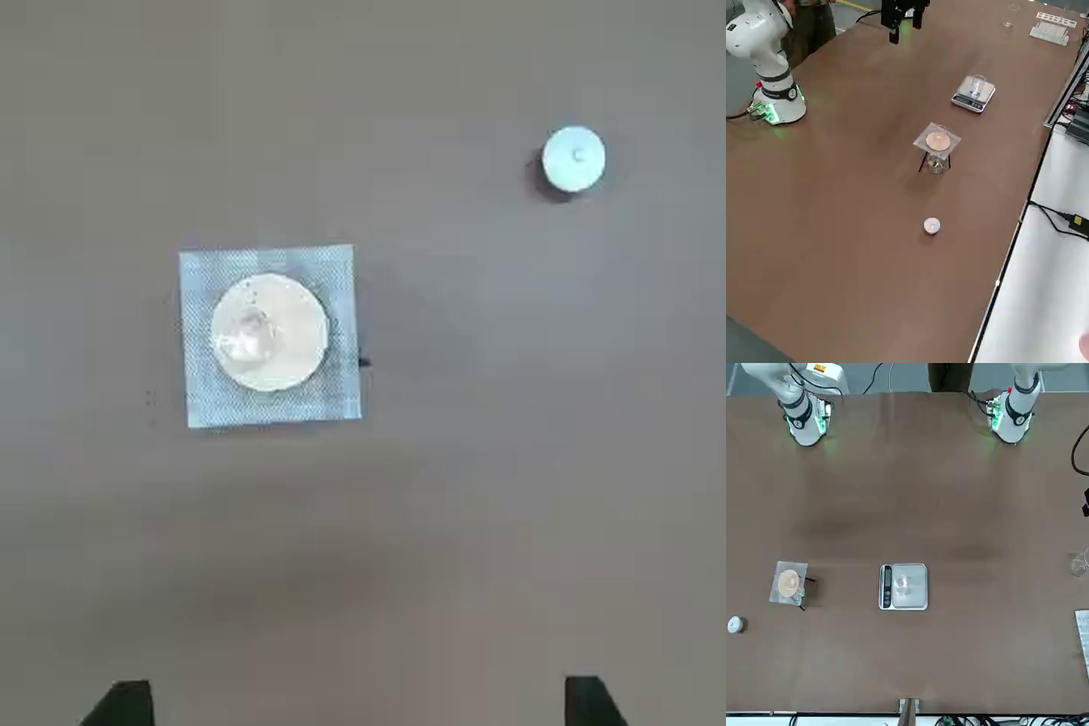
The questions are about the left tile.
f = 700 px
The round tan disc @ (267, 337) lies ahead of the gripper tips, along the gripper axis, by 35.4 cm.
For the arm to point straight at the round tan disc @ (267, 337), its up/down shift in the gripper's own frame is 8.5 cm up.
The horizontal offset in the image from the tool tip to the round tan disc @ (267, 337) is 9.0 cm left.
